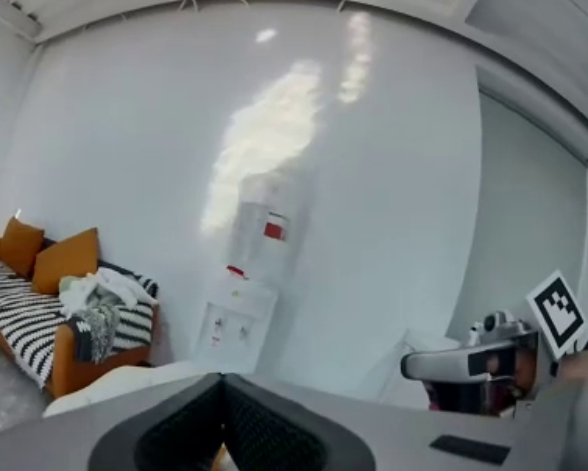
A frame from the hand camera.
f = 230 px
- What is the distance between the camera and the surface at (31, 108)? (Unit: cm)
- approximately 122.6 cm
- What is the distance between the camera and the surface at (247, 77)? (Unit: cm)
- approximately 129.4 cm
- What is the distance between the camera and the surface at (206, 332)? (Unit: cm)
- approximately 88.2 cm
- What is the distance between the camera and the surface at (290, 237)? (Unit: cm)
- approximately 123.2 cm
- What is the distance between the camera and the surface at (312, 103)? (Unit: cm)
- approximately 129.2 cm
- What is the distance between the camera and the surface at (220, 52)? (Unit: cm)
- approximately 130.4 cm
